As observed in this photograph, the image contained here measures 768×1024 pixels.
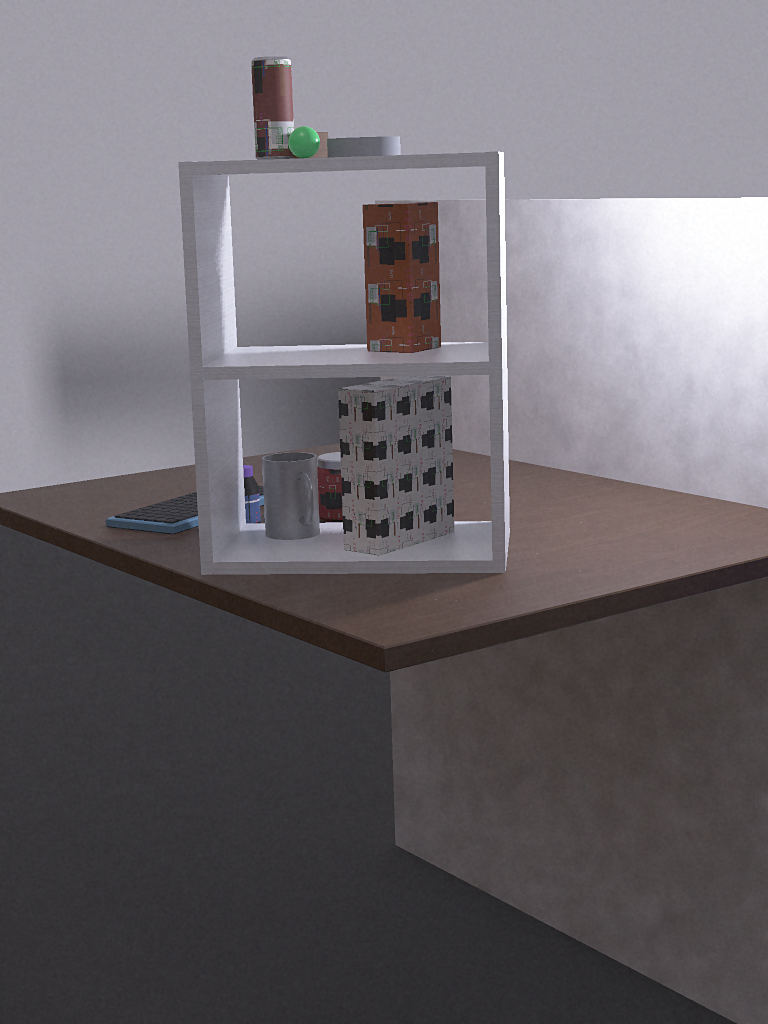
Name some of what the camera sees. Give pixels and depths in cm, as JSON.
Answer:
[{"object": "box", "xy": [396, 463], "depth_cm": 216.0}, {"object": "can", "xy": [272, 106], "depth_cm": 216.2}]

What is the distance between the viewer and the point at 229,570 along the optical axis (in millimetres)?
2147

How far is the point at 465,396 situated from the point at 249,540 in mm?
845

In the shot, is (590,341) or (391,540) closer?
(391,540)

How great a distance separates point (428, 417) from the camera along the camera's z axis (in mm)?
2204

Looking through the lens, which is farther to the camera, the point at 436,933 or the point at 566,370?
the point at 436,933

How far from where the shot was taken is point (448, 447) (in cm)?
224.6

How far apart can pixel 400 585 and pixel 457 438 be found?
1009mm

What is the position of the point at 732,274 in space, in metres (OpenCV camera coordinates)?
(0.521, -0.355, 2.438)

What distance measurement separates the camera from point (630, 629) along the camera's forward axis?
8.963 feet

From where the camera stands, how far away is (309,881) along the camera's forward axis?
10.654 feet

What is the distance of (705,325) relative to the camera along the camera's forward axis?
249.7cm

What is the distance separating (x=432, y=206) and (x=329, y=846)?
1.66 m

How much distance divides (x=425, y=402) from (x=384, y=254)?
0.671ft

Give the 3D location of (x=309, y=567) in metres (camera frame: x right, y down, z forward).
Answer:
(-0.098, 0.073, 2.135)

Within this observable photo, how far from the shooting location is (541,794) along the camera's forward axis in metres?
2.99

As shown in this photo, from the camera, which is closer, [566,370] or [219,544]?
[219,544]

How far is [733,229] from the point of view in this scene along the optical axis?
242.4 cm
